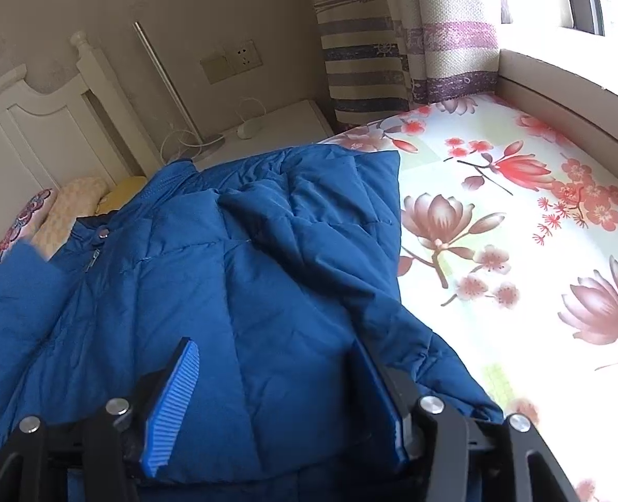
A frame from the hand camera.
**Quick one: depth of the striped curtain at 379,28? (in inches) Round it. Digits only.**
21

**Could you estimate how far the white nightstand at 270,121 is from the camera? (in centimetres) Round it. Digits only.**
91

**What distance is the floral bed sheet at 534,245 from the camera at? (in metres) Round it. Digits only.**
0.17

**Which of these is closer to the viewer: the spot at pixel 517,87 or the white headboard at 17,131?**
spot at pixel 517,87

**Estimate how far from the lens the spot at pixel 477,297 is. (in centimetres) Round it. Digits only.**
16

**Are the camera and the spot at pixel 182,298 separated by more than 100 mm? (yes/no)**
yes

